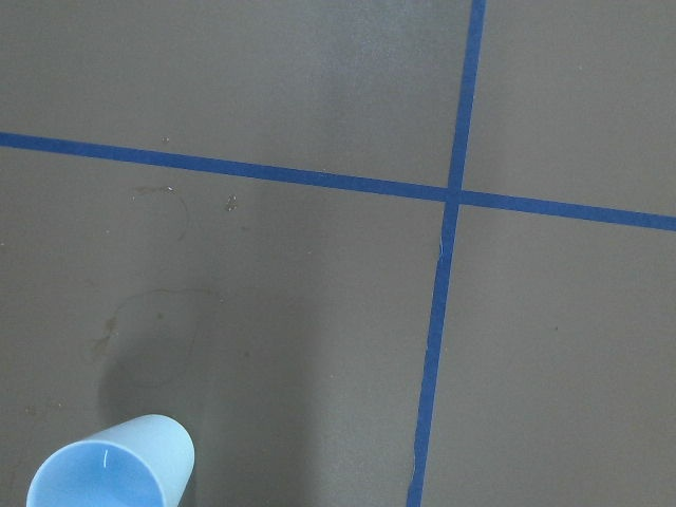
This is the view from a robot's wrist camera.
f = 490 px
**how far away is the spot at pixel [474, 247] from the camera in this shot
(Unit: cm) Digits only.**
34

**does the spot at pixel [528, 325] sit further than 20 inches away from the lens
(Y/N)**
N

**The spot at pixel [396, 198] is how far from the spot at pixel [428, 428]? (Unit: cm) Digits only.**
16

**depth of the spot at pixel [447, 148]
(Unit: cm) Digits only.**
34

